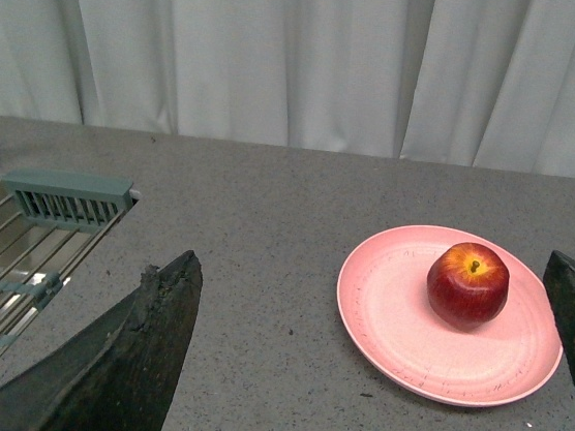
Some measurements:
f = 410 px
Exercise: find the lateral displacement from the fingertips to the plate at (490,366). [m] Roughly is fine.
About 0.14 metres right.
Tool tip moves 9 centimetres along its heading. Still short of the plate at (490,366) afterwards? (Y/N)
Y
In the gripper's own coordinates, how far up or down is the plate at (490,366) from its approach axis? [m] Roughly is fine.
The gripper should go 0.27 metres down.
